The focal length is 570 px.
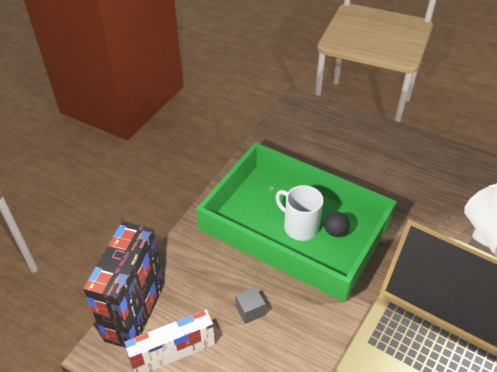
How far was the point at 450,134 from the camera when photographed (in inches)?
107.84

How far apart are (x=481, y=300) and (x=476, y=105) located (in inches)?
80.36

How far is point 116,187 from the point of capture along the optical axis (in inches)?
98.72

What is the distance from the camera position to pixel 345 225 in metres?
1.283

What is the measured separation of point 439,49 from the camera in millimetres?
3230

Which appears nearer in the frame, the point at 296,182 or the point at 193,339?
the point at 193,339

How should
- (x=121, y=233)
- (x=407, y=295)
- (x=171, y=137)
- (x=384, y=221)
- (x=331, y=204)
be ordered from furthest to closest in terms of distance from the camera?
(x=171, y=137)
(x=331, y=204)
(x=384, y=221)
(x=407, y=295)
(x=121, y=233)

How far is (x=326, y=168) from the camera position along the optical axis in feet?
4.841

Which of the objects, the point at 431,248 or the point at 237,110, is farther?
the point at 237,110

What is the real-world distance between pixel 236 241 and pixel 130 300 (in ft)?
1.019

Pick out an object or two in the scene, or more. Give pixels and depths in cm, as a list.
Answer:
- mug (301, 220): 125.9 cm
- box (171, 342): 105.9 cm

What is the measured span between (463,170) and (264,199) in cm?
53.0

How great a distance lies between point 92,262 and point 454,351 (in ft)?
4.979

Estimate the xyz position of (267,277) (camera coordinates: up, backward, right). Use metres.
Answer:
(-0.201, -1.248, 0.042)

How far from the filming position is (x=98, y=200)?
2.455 m

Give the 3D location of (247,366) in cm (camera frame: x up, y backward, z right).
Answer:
(-35.5, -110.7, -0.2)

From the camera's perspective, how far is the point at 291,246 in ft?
4.272

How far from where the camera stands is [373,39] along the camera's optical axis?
2.474 meters
